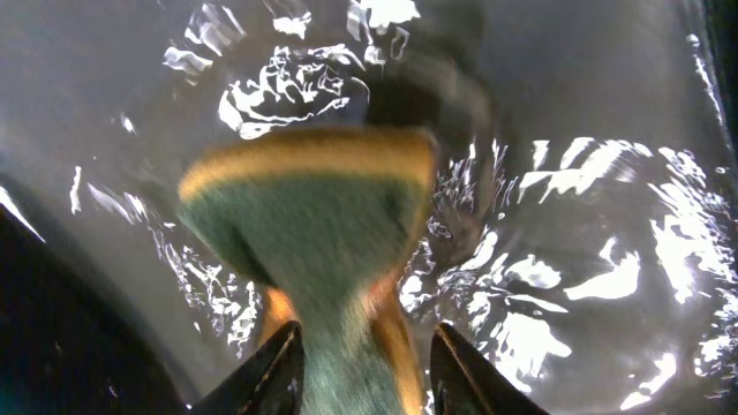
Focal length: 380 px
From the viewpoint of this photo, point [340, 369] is 9.5 cm away.
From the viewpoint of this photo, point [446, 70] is 9.0 cm away.
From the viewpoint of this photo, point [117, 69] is 9.3 cm away.
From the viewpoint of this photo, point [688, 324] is 11.5 cm away.
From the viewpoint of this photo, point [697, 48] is 8.6 cm away.
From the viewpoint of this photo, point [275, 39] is 8.9 cm away.
